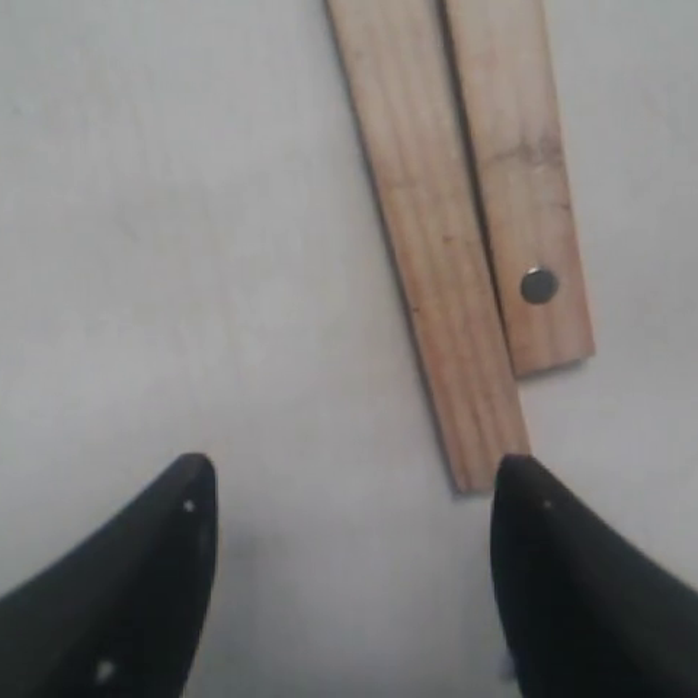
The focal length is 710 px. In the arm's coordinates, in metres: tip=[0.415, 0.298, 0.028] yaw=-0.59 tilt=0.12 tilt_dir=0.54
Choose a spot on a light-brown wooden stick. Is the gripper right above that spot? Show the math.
Light-brown wooden stick: at (391, 50)
Where the gripper would land: (350, 427)
Error right in the image ≈ 0.007 m
Error up in the image ≈ 0.077 m
Image right, in the arm's axes = (cos(yaw), sin(yaw)) = (cos(-0.59), sin(-0.59)) = (0.831, -0.556)
Image up, in the arm's axes = (-sin(yaw), cos(yaw)) = (0.556, 0.831)
Move = error right × image right + error up × image up = 0.007 × (0.831, -0.556) + 0.077 × (0.556, 0.831) = (0.049, 0.060) m
Goal = tip + move = (0.415, 0.298) + (0.049, 0.060) = (0.464, 0.358) m
Length of the move = √(0.049² + 0.060²) = 0.077 m
Lined up (within 0.02 m)? 0.077 ≥ 0.02, so no
